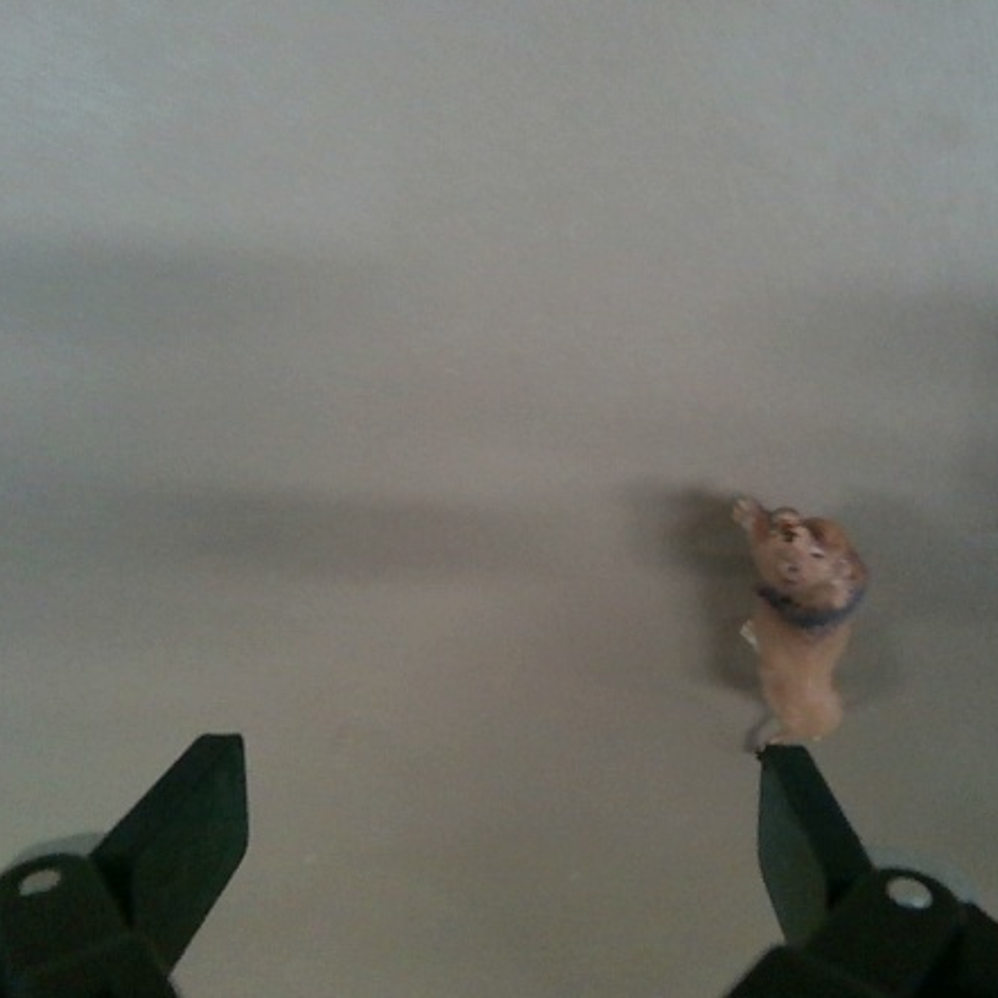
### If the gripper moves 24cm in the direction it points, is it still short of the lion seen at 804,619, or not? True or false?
false

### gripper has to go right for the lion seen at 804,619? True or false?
true

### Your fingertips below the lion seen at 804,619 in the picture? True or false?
true

